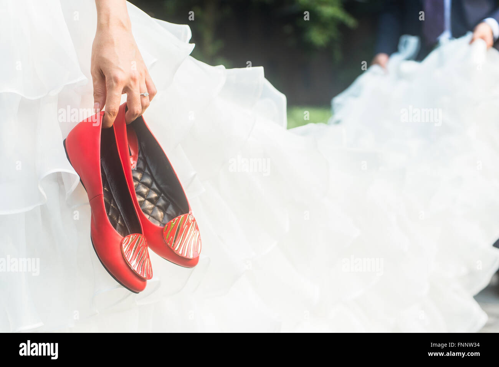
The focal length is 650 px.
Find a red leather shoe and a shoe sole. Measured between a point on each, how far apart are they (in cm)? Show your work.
Red leather shoe: pixel (109, 203), depth ≈ 90.5 cm
Shoe sole: pixel (91, 235), depth ≈ 85.2 cm
Offset across the image ≈ 4.3 cm
Depth offset = 90.5 - 85.2 = 5.3 cm
Total distance = √(offset across the image² + depth offset²) = √(4.3² + 5.3²) = 6.8 cm
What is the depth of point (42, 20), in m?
0.902
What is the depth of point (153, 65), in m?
0.955
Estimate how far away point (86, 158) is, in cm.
85.4
